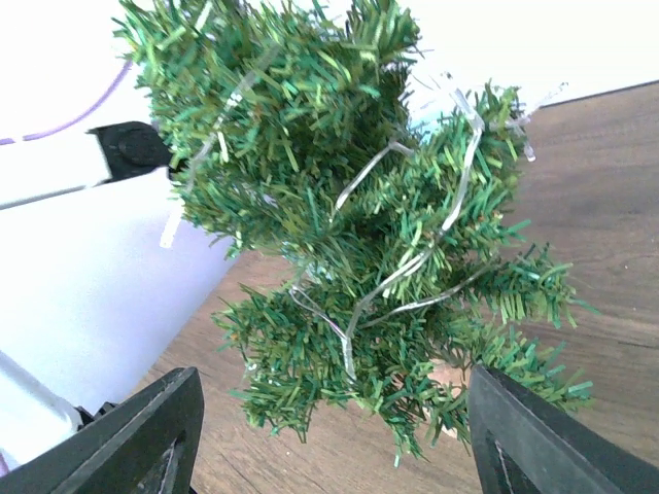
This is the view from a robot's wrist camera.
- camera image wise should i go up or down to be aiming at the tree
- Up.
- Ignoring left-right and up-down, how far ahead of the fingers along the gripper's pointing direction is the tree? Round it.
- 10 centimetres.
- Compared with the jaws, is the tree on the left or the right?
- Left.
